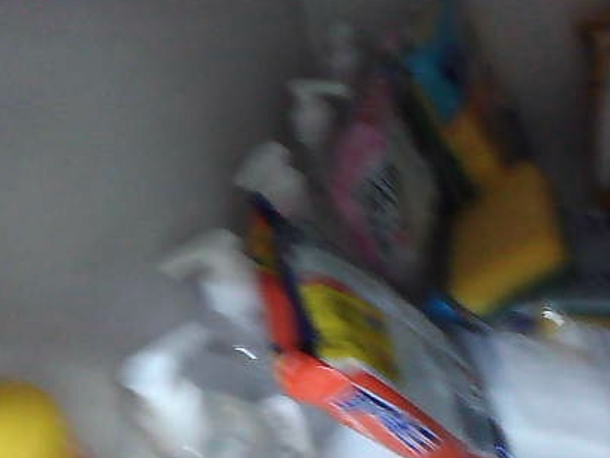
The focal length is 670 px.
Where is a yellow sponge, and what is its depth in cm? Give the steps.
Pixel: (508, 248)
Edges: (450, 273), (554, 208)
Size in the image = √((554 − 450)² + (273 − 208)²) = 123 px
True size ≈ 7.9 cm
Depth = focal length × true size ÷ size in the image = 670 × 7.9 ÷ 123 = 43.0 cm
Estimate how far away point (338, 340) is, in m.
0.31
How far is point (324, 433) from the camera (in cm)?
40.9
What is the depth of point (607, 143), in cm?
51.3
